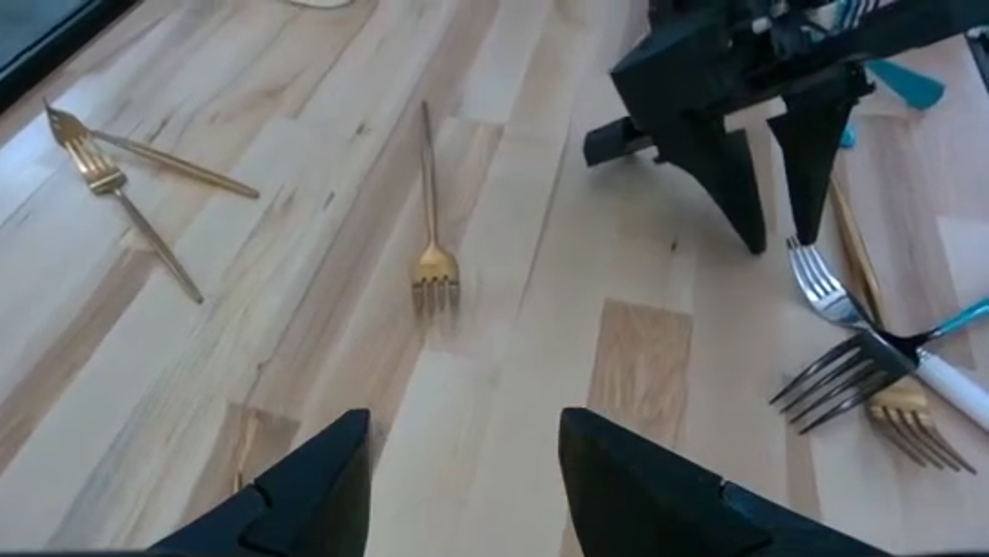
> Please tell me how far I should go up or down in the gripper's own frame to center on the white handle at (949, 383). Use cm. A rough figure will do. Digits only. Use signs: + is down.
+6
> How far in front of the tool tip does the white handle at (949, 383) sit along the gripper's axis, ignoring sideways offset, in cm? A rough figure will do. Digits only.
15
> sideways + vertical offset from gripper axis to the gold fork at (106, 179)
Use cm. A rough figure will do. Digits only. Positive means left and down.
+23, -2
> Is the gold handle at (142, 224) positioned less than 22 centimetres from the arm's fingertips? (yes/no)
No
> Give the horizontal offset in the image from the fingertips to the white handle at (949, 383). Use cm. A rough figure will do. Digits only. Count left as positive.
-24
